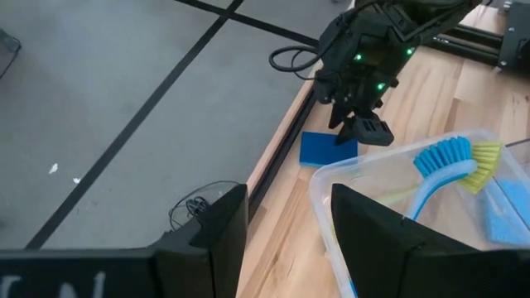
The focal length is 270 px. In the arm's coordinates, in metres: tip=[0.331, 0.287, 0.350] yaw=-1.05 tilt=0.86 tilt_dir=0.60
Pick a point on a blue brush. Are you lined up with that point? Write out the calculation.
Blue brush: pixel (445, 164)
Going straight down, the gripper lands at: (296, 274)
Gap right in the picture ≈ 0.187 m
Gap up in the picture ≈ 0.107 m
Picture right, in the arm's axes = (cos(yaw), sin(yaw)) = (cos(-1.05), sin(-1.05)) = (0.498, -0.867)
Picture up, in the arm's axes = (-sin(yaw), cos(yaw)) = (0.867, 0.498)
Move = gap right · picture right + gap up · picture up = 0.187 · (0.498, -0.867) + 0.107 · (0.867, 0.498) = (0.186, -0.109) m
New position = tip + move = (0.331, 0.287) + (0.186, -0.109) = (0.517, 0.178) m
Distance to move = √(0.186² + (-0.109)²) = 0.216 m
Lined up (within 0.02 m)? 0.216 ≥ 0.02, so no
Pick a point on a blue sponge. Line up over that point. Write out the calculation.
Blue sponge: pixel (320, 153)
Going straight down, the gripper lands at: (296, 274)
Gap right in the picture ≈ 0.056 m
Gap up in the picture ≈ 0.202 m
Picture right, in the arm's axes = (cos(yaw), sin(yaw)) = (cos(-1.05), sin(-1.05)) = (0.498, -0.867)
Picture up, in the arm's axes = (-sin(yaw), cos(yaw)) = (0.867, 0.498)
Move = gap right · picture right + gap up · picture up = 0.056 · (0.498, -0.867) + 0.202 · (0.867, 0.498) = (0.203, 0.052) m
New position = tip + move = (0.331, 0.287) + (0.203, 0.052) = (0.534, 0.339) m
Distance to move = √(0.203² + 0.052²) = 0.210 m
Lined up before moving (within 0.02 m)? 0.210 ≥ 0.02, so no
